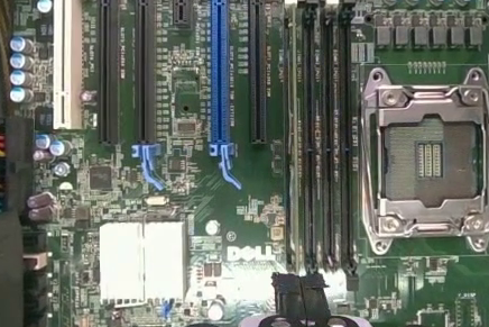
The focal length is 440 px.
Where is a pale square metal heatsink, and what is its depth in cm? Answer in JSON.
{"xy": [142, 262], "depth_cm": 23.6}
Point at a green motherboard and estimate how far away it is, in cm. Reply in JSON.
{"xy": [190, 90], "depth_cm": 24.8}
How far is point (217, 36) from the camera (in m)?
0.244
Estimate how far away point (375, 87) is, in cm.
24.9
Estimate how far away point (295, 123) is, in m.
0.247
